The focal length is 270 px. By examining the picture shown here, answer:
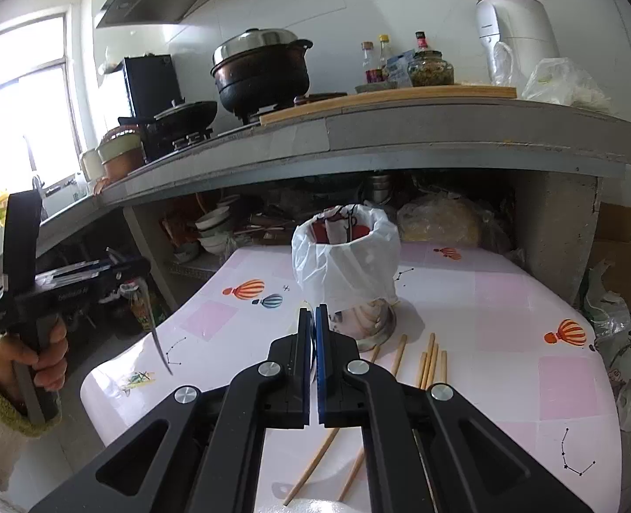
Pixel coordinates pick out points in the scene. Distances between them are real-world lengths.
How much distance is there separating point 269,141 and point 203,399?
46.1 centimetres

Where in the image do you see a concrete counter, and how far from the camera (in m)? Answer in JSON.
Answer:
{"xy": [401, 135], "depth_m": 0.352}

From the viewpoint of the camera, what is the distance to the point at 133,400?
0.302m

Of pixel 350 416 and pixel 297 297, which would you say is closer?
pixel 350 416

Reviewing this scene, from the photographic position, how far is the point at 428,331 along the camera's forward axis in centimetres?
34.9

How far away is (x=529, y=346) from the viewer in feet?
0.866

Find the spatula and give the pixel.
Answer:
(155, 333)

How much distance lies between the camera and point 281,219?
0.861m

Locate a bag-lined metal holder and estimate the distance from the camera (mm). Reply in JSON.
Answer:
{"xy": [349, 262], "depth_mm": 285}

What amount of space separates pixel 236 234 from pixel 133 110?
33.02 inches

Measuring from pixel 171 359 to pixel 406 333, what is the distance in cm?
38.1

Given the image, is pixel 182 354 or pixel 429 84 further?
pixel 429 84

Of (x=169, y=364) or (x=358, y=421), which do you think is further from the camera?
(x=169, y=364)

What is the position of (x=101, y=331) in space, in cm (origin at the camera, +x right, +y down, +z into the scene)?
(-138.5, 49.8, 128.9)

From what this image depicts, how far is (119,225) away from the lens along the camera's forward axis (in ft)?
4.595

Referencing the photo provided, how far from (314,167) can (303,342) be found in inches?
17.29

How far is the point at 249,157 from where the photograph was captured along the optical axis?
48.6 cm

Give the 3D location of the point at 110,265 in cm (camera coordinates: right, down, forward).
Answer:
(-18.0, 0.9, 18.7)

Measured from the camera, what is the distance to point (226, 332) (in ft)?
1.428

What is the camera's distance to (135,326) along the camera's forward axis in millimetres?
1164
